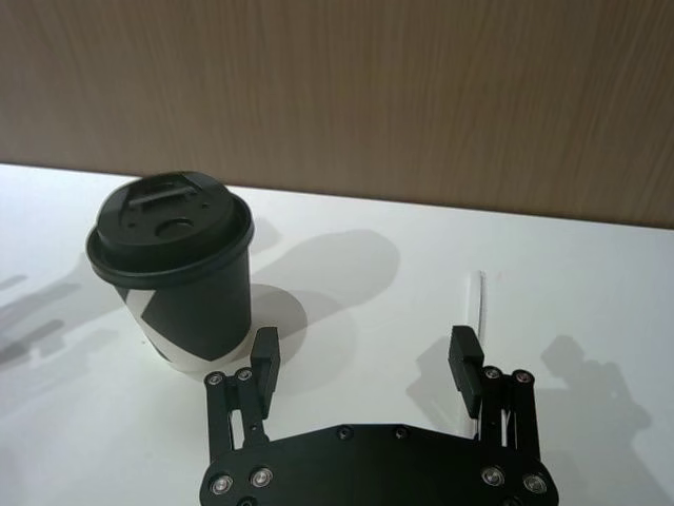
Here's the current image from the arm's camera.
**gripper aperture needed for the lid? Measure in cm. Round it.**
9 centimetres.

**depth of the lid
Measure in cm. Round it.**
22 centimetres.

